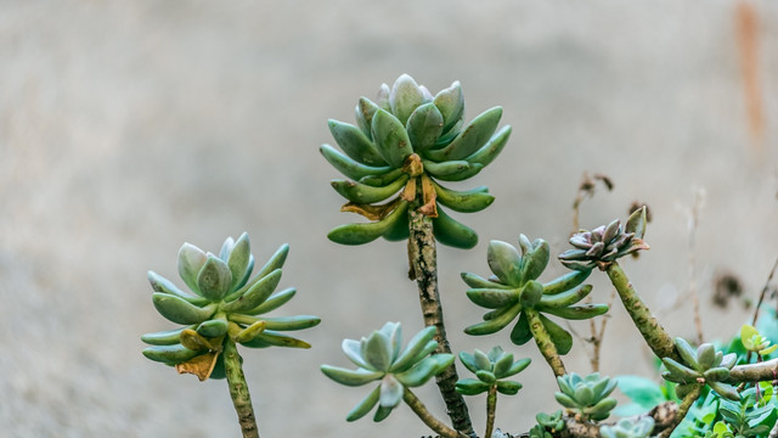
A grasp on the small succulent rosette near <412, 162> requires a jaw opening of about 11 centimeters.
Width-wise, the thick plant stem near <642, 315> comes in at 1 centimeter.
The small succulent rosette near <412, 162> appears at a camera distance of 63 centimeters.
